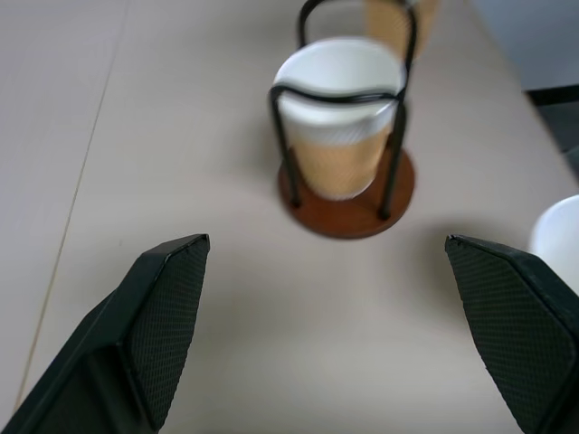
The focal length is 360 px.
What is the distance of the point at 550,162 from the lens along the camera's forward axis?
0.880 feet

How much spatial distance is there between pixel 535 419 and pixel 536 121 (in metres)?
0.294

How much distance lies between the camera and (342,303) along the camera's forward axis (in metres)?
0.240

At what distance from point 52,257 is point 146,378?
28.6cm

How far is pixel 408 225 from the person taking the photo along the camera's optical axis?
261 millimetres

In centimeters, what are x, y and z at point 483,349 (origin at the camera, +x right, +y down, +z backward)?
(4.6, 3.1, -8.4)

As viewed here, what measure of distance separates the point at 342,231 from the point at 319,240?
1.9 cm

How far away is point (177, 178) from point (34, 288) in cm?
14.3

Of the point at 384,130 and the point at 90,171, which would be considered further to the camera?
the point at 90,171

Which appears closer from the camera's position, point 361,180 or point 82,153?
point 361,180

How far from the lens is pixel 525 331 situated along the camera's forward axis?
2.75 inches

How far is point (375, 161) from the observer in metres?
0.234

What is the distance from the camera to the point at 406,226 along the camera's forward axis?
260 millimetres

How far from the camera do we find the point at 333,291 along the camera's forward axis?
245 mm

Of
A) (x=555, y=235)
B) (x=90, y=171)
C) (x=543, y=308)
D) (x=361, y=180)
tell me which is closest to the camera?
(x=543, y=308)

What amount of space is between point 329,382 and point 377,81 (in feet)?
0.609

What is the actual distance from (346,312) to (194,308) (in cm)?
16.3

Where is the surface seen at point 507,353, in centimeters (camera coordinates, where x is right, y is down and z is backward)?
(4.7, 2.9, -7.5)

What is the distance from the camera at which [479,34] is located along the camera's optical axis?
0.335m

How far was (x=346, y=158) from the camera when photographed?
0.214 metres

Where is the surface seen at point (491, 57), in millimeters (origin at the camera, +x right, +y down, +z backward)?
(185, -149, -322)

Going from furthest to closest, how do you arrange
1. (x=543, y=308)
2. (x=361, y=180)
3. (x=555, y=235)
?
(x=361, y=180) → (x=555, y=235) → (x=543, y=308)

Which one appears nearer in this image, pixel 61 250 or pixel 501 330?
pixel 501 330
